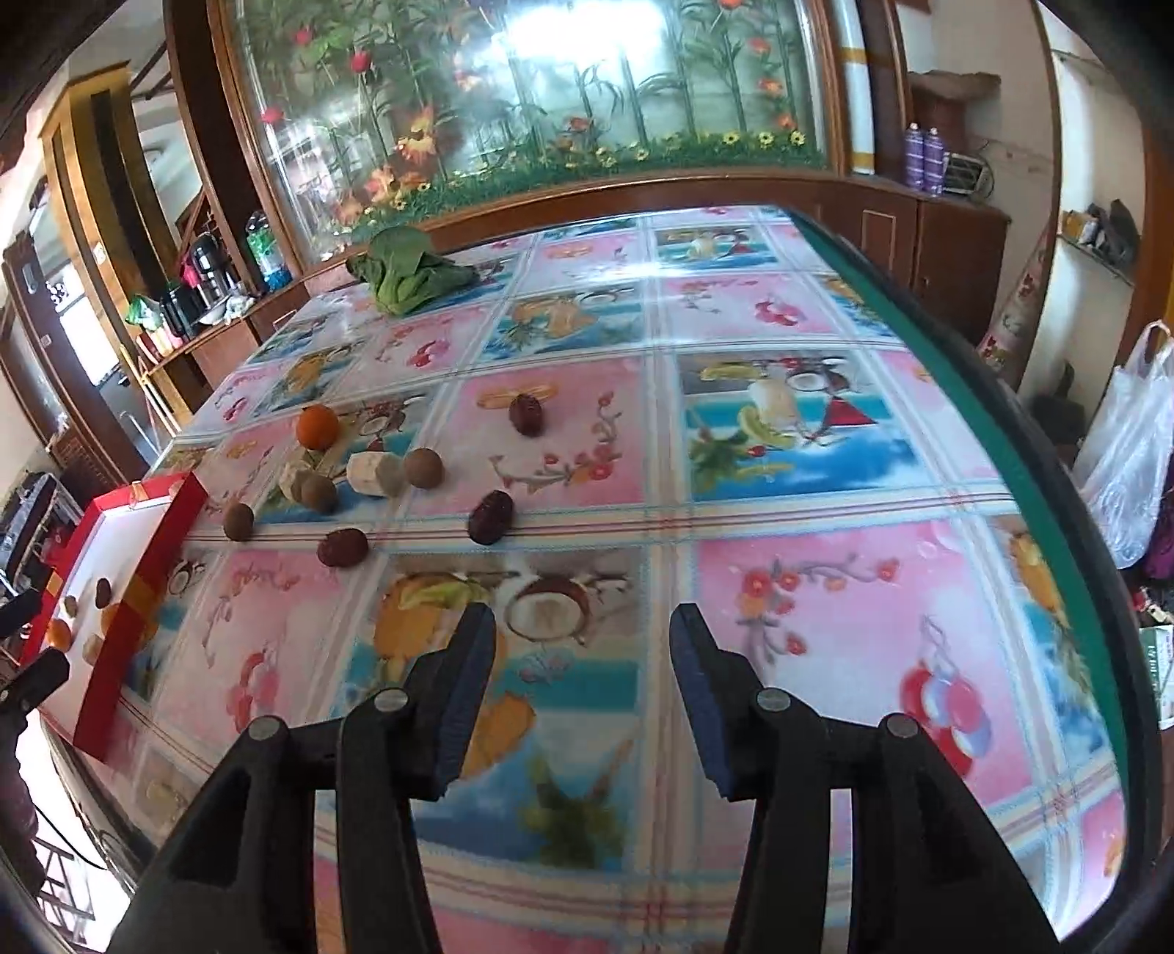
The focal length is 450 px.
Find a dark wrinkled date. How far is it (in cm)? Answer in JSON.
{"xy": [491, 518], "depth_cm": 19.4}
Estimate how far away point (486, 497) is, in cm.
20.3
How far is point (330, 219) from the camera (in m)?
1.14
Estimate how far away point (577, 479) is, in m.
0.22
